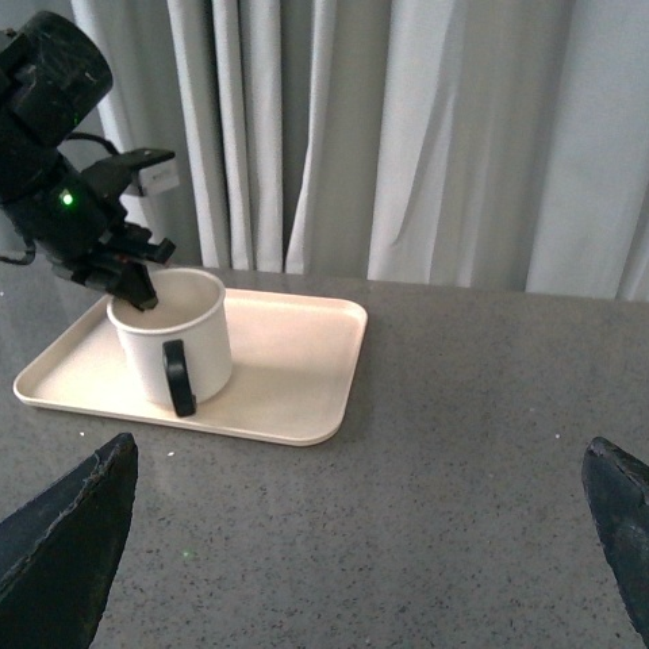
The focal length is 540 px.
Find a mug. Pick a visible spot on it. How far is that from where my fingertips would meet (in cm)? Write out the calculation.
Where the fingertips would meet: pixel (359, 451), depth ≈ 10.0 cm
Mug: pixel (176, 344), depth ≈ 40.9 cm
Ahead = object depth - fingertip depth = 40.9 - 10.0 = 30.9 cm
Right of the fingertips ≈ -11.5 cm
Down from the fingertips ≈ -1.2 cm
Straight-line distance = √(ahead² + right² + down²) = √(30.9² + (-11.5)² + (-1.2)²) = 33.0 cm
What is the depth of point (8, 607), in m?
0.064
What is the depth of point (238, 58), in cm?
56.0
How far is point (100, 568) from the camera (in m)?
0.085
